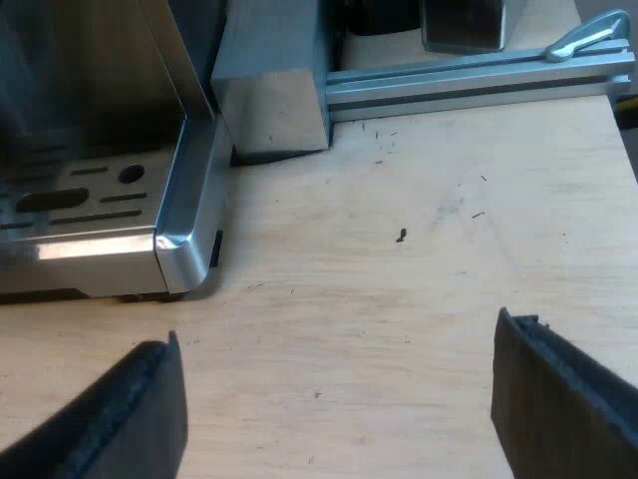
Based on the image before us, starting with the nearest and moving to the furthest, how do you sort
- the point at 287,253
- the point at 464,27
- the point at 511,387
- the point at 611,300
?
the point at 511,387 < the point at 611,300 < the point at 287,253 < the point at 464,27

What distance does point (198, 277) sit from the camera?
1.374 feet

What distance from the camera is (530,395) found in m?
0.099

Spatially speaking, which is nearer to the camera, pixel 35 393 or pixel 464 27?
pixel 35 393

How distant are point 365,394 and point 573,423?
0.287 metres

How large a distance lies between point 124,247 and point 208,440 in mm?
135

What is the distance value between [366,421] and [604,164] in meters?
0.259

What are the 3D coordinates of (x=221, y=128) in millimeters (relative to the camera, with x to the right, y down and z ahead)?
(-83, -95, 476)

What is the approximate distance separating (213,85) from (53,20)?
113 millimetres

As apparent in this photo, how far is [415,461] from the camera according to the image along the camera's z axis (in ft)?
1.096

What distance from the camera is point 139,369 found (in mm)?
94

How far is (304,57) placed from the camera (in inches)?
17.80

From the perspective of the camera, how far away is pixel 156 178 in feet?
1.437

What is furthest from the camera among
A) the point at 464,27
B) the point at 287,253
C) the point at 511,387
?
the point at 464,27

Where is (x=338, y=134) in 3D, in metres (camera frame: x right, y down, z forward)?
(0.009, -0.099, 0.522)

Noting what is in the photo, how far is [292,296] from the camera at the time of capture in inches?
16.55

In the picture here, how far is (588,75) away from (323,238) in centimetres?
24.5

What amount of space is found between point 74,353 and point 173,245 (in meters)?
0.107

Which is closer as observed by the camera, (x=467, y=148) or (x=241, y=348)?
(x=241, y=348)

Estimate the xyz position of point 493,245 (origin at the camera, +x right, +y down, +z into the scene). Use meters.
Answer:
(0.114, -0.003, 0.418)

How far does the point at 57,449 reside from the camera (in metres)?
0.072

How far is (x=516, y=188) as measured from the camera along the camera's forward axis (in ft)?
1.469

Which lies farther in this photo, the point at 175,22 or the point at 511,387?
the point at 175,22
